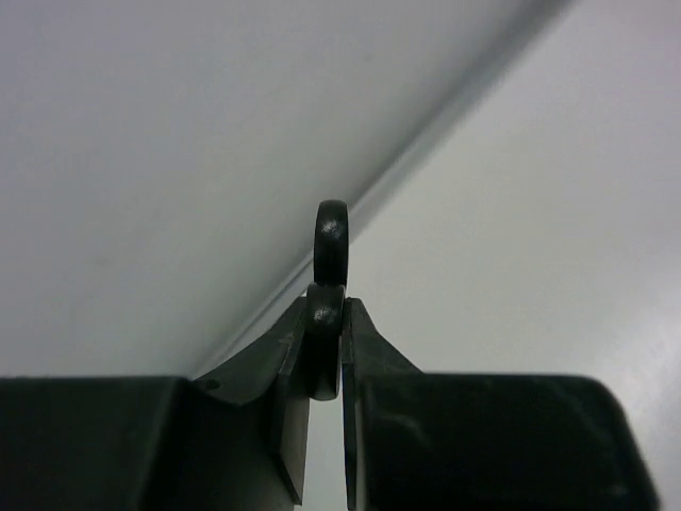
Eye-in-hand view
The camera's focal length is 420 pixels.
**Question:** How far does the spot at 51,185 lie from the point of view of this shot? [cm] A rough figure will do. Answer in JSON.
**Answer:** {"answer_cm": 38}

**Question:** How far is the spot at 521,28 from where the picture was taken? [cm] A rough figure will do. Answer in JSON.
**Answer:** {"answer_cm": 61}

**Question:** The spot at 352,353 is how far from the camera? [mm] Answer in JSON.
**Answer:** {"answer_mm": 92}

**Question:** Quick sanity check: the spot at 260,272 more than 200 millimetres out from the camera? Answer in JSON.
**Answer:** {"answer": true}

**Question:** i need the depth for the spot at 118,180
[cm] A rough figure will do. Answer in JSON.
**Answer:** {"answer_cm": 42}

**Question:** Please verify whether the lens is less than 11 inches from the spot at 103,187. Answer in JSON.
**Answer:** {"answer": false}

